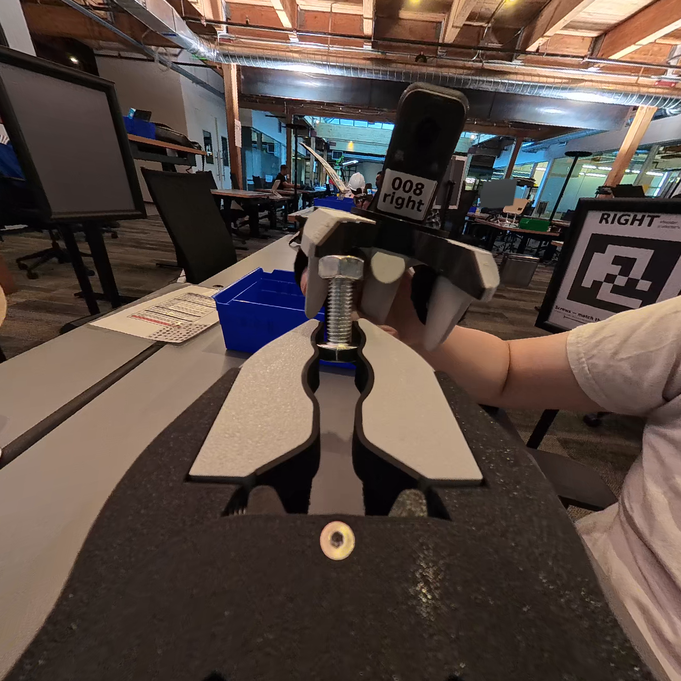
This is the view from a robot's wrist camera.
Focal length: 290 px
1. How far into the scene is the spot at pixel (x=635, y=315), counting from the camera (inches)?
11.7
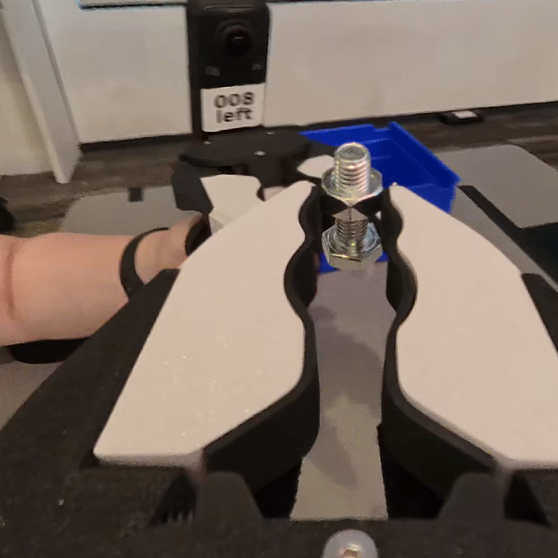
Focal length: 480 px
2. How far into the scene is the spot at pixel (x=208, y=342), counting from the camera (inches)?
3.3
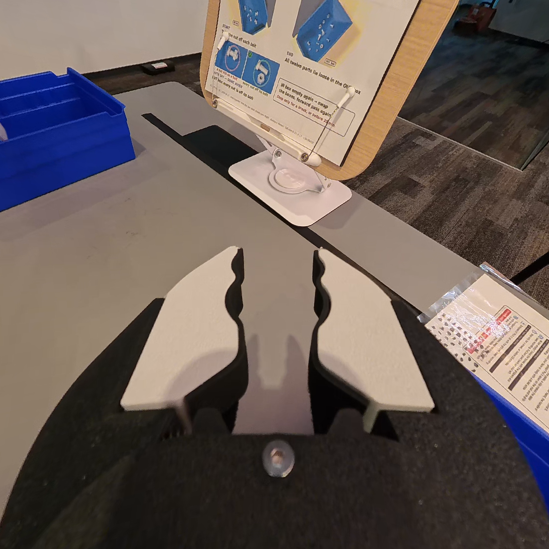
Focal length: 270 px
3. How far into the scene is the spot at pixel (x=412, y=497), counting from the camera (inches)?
1.7
